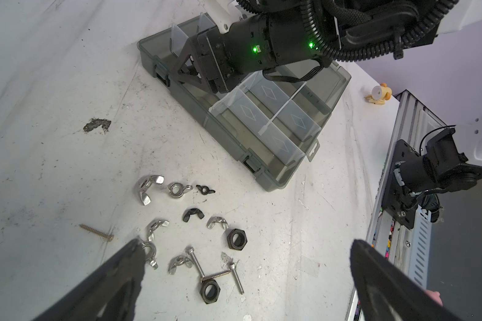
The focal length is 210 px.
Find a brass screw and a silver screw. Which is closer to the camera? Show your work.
Brass screw: at (109, 237), depth ≈ 24.0 cm
Silver screw: at (231, 265), depth ≈ 26.9 cm
Depths: 24.0 < 26.9
Closer: brass screw
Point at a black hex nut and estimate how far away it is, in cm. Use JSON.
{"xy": [209, 292], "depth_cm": 25.1}
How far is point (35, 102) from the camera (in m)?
0.27
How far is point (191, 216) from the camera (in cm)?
28.1
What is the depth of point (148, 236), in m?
0.25
